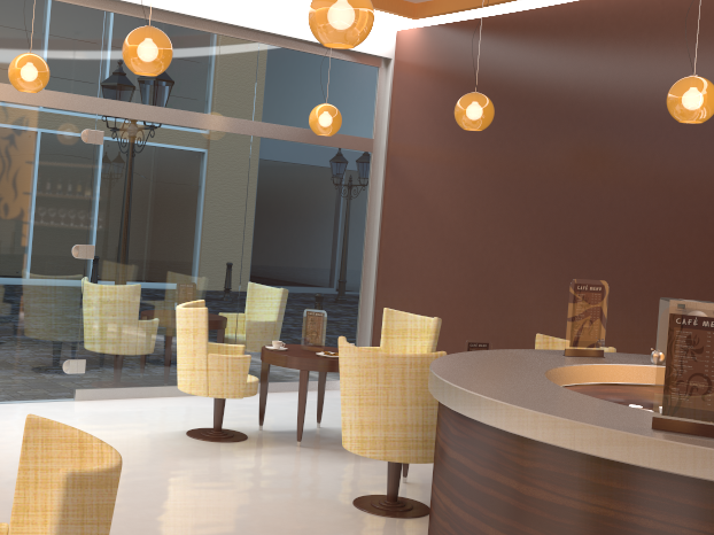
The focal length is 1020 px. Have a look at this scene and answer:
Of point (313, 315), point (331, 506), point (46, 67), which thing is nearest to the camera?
point (331, 506)

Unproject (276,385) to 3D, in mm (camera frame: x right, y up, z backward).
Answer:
(-808, -1167, -10143)

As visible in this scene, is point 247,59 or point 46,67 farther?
point 247,59

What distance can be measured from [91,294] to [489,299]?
3629 mm

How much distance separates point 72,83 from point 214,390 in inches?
117

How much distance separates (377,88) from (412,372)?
5363 mm

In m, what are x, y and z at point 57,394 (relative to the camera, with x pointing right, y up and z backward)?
(-2.57, -1.09, -8.64)

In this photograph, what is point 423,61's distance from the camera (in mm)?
10370

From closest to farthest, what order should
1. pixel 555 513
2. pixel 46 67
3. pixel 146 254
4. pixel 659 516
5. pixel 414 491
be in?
pixel 659 516
pixel 555 513
pixel 414 491
pixel 46 67
pixel 146 254

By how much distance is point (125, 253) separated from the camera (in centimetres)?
895

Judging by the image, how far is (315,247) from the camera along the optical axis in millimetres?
10333

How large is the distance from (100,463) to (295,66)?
7.48 meters

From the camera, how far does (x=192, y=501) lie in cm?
605

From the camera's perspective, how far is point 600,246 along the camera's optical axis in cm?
853

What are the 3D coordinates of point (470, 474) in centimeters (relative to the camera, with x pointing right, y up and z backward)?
(44, -81, -405)

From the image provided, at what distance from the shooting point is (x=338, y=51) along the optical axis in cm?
1030

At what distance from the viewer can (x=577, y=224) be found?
875 centimetres

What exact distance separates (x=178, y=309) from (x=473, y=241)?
3.26 meters

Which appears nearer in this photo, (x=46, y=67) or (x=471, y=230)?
(x=46, y=67)

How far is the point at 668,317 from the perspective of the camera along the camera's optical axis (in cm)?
350

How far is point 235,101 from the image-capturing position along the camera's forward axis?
9.56 m

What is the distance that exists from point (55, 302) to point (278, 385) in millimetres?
2554

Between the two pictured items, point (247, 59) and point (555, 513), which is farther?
point (247, 59)
